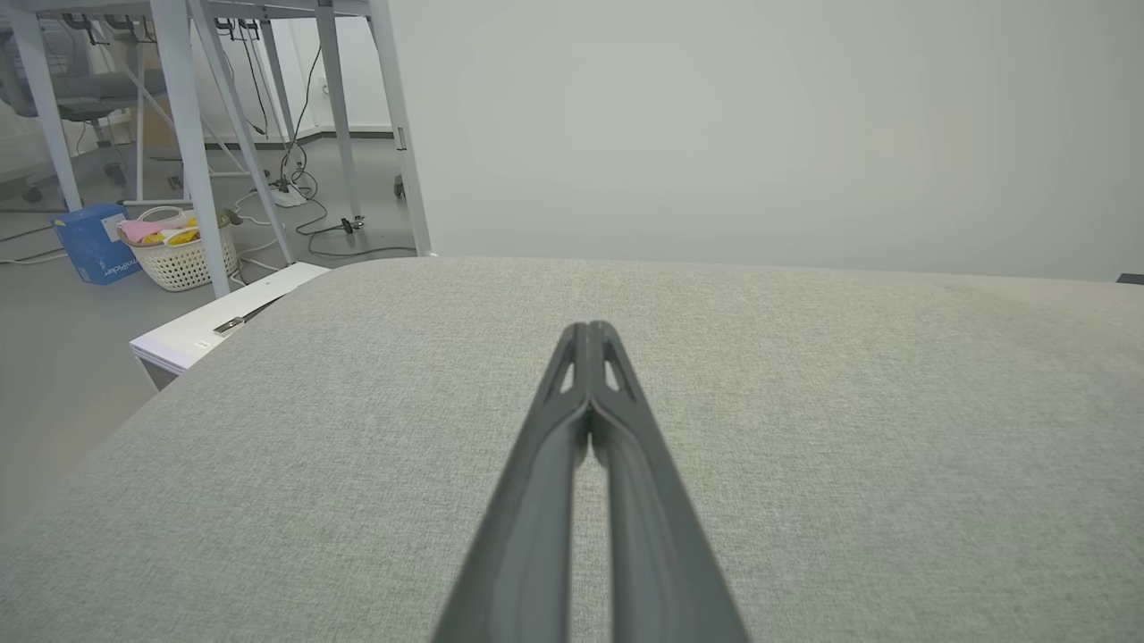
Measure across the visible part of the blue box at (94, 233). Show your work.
Actual size ≈ 23.1 cm
Opposite edges: (86, 207), (110, 283)
Size in pixels = sqrt((110 - 86)^2 + (283 - 207)^2) = 80 px
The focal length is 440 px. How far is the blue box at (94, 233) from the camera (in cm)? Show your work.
Distance from the camera = focal length * actual size / size in pixels = 440 * 23.1 / 80 = 127.0 cm
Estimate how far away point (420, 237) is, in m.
0.771
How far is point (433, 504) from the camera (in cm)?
22.8
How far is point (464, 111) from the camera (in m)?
0.641
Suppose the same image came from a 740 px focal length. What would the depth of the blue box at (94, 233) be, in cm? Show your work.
Distance from the camera = focal length * actual size / size in pixels = 740 * 23.1 / 80 = 213.7 cm
